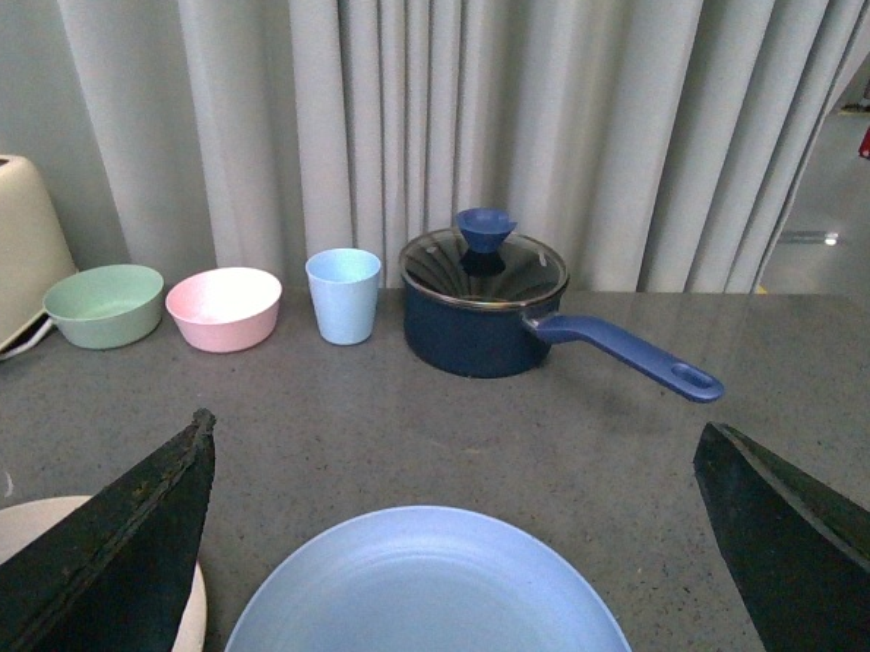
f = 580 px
The off-center distance of the pot seen at x=483, y=303 from the gripper centerline is 6.2 cm right.
Right now, the blue plate seen at x=424, y=586 is 30.9 cm from the gripper tips.
